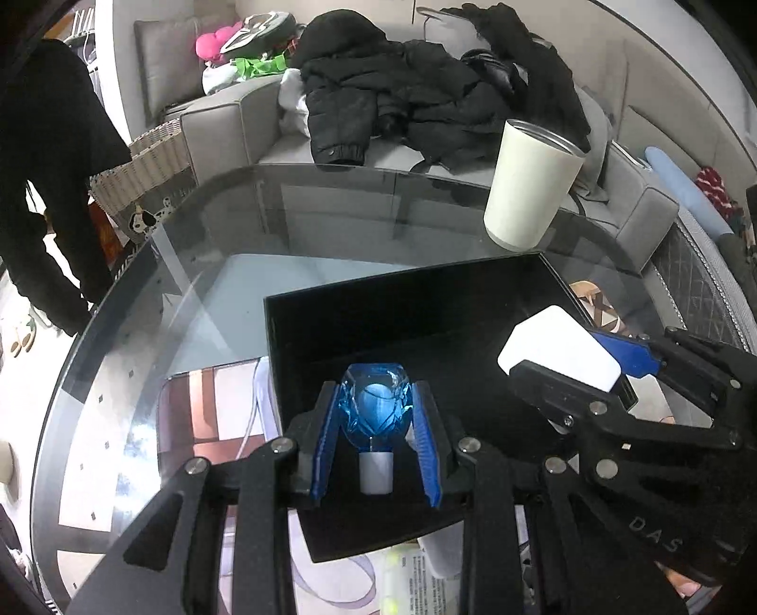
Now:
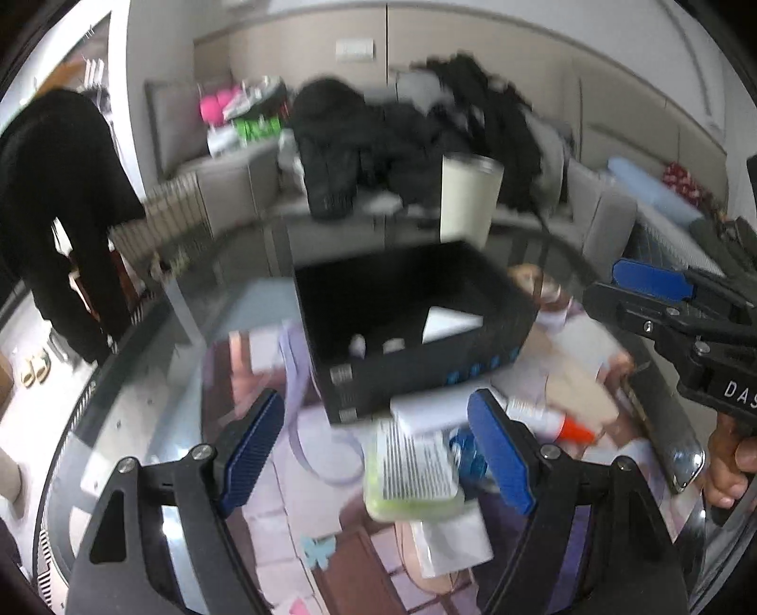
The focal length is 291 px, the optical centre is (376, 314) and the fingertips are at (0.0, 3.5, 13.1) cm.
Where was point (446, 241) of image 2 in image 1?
[506, 242]
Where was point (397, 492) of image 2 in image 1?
out of view
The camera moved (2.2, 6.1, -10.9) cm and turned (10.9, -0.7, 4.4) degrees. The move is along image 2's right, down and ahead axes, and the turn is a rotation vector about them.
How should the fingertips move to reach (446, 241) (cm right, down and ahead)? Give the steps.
In image 1: (506, 242)
Lens distortion: too large to triangulate
Depth by eye ≈ 27.8 cm
Right of the camera ≈ 7.0 cm
Down from the camera ≈ -7.4 cm
From the fingertips = (right, down, depth) − fingertips = (7.0, -7.4, 27.8) − (0.0, 3.5, 13.1) = (7.0, -10.9, 14.7) cm
If I closed now, would that point be between the fingertips? no
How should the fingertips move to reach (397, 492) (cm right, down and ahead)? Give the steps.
In image 1: out of view, so can't triangulate
Depth by eye ≈ 13.5 cm
Right of the camera ≈ 1.1 cm
Down from the camera ≈ 9.5 cm
From the fingertips = (right, down, depth) − fingertips = (1.1, 9.5, 13.5) − (0.0, 3.5, 13.1) = (1.1, 6.0, 0.4) cm
If I closed now, would that point be between the fingertips? no
